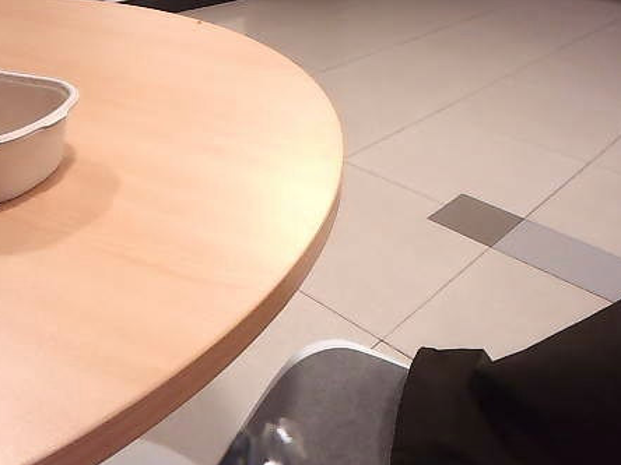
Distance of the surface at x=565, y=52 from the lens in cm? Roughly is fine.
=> 319 centimetres.
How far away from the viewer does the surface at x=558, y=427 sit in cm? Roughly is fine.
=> 51 centimetres.
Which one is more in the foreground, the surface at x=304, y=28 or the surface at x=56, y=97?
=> The surface at x=56, y=97.
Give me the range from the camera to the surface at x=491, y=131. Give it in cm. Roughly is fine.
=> 239 centimetres.
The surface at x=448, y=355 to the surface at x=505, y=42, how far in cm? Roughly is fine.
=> 299 centimetres.
